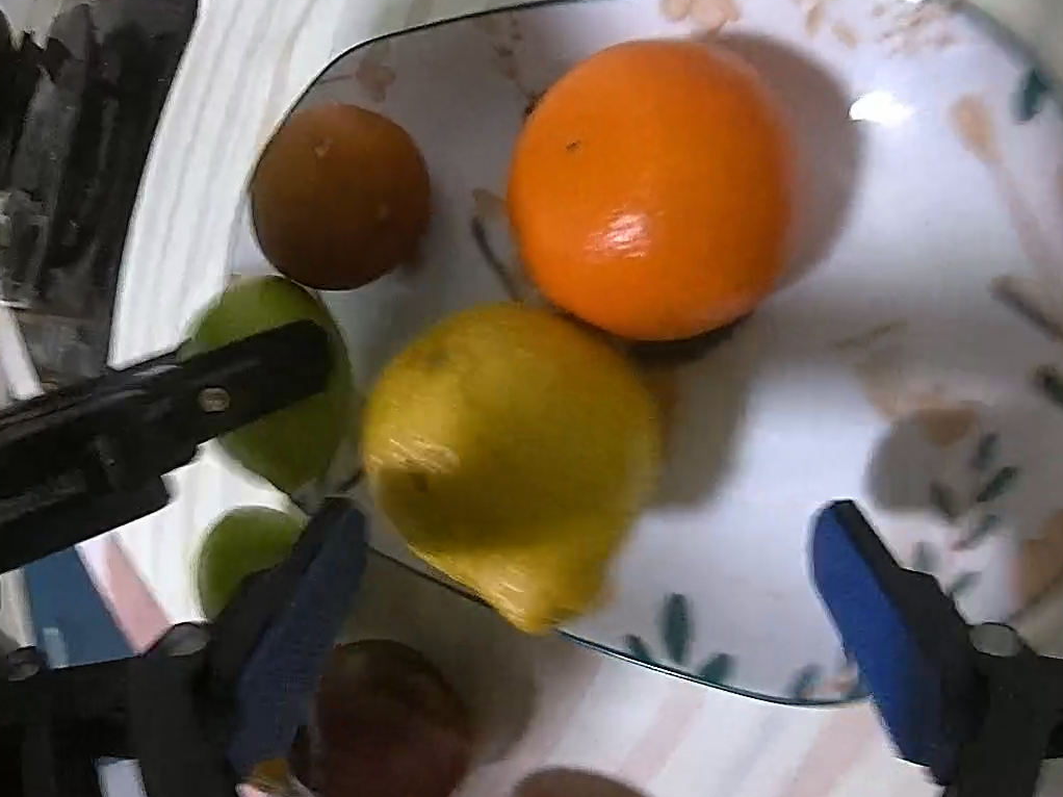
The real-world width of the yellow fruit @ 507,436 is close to 6 centimeters.
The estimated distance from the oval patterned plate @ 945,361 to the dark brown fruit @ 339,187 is 14 centimeters.
